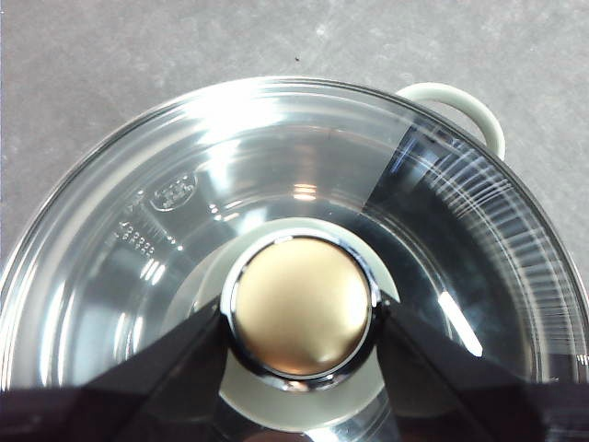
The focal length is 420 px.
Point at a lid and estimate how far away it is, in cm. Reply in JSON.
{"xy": [138, 239], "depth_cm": 21.5}
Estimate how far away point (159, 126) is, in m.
0.198
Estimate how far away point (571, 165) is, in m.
0.357
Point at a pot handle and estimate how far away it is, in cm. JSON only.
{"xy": [444, 94], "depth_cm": 23.6}
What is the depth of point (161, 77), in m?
0.376
